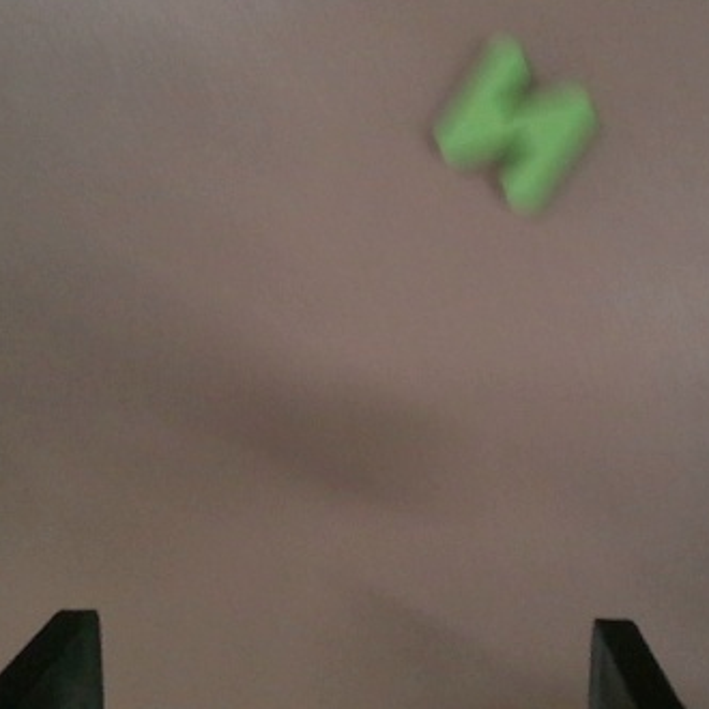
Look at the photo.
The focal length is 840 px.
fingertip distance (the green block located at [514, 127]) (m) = 0.13
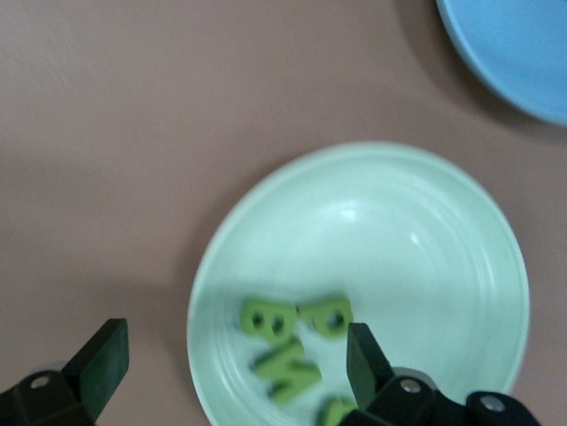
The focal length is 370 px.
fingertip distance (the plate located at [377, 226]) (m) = 0.11
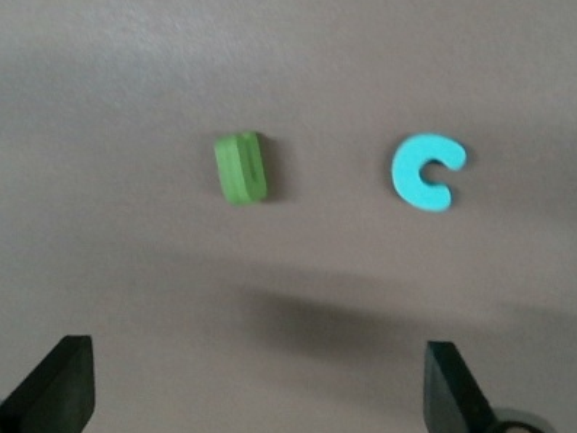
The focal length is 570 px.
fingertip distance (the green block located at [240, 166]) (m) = 0.06
